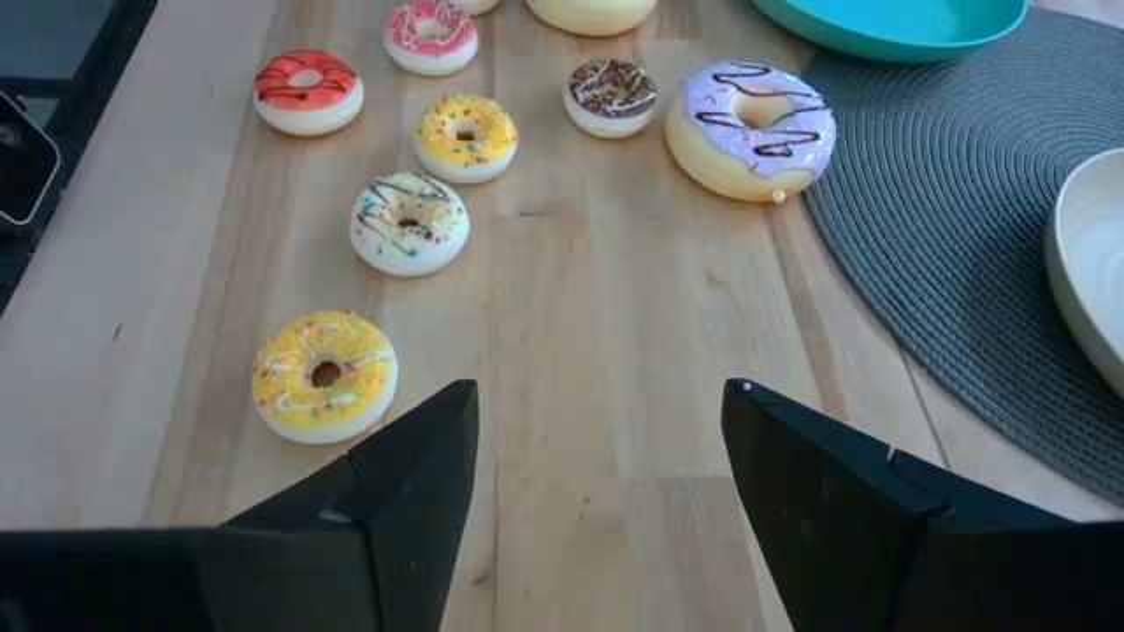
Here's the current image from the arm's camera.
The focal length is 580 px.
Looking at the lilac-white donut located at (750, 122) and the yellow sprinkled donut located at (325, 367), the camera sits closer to the yellow sprinkled donut.
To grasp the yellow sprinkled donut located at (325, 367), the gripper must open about 5 centimeters.
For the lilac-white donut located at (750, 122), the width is 8 centimeters.
